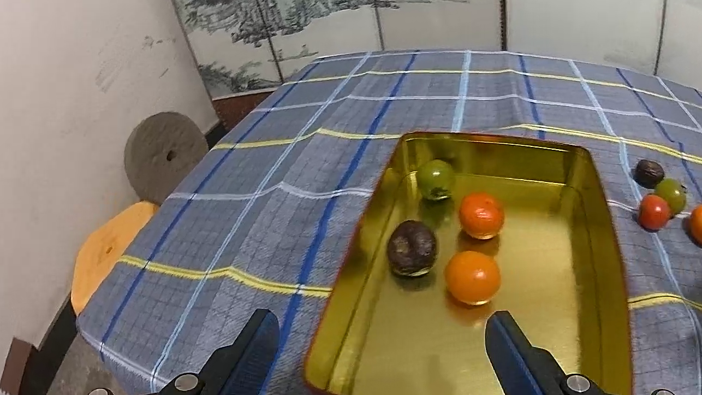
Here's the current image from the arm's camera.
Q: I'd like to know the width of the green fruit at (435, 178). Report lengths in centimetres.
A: 3.3 cm
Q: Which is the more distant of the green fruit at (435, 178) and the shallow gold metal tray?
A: the green fruit
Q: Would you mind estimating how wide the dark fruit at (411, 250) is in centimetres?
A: 3.7 cm
